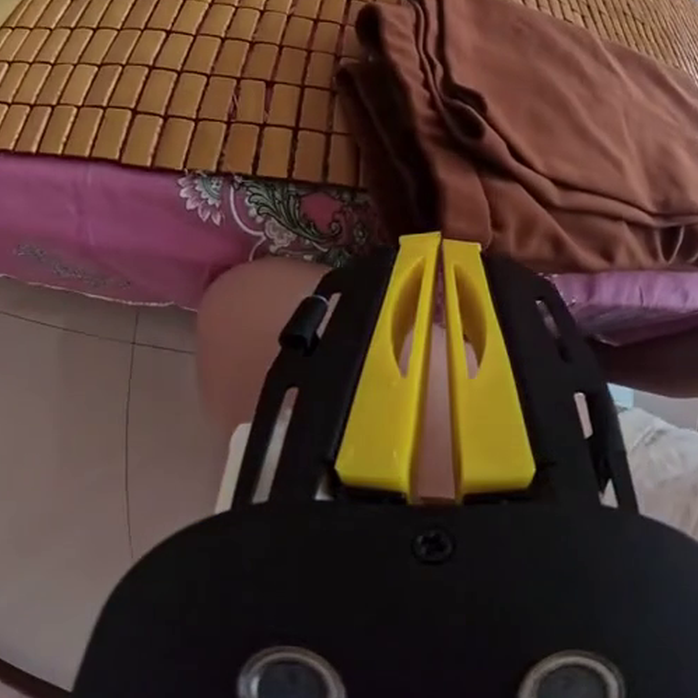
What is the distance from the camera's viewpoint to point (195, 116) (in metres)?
0.26

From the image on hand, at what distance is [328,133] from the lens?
10.75 inches

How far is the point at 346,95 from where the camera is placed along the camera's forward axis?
0.894ft

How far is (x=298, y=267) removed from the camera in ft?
0.93

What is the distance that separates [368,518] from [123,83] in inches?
13.47

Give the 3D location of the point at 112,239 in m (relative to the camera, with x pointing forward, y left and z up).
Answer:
(0.278, 0.188, 0.070)

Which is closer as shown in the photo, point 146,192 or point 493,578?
point 493,578

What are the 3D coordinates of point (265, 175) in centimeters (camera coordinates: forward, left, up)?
(26.3, 6.4, 11.8)

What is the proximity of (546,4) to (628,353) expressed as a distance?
66.8cm

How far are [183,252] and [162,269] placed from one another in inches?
1.37

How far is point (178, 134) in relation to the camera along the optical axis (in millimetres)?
252

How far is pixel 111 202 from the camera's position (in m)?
0.26

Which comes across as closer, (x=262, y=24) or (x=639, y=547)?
(x=639, y=547)

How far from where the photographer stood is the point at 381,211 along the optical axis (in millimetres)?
277

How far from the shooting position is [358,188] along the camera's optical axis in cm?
27.6

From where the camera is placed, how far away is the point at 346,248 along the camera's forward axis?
0.30 m

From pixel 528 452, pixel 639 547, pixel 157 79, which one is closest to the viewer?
pixel 639 547

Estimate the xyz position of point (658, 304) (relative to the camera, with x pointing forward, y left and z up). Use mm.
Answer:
(379, -370, 33)

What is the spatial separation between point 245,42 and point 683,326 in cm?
73.3

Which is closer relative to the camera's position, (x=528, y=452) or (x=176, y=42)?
(x=528, y=452)

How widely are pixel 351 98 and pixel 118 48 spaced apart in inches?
8.37

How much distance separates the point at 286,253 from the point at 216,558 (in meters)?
0.26

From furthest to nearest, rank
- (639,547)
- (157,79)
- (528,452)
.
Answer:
(157,79), (528,452), (639,547)
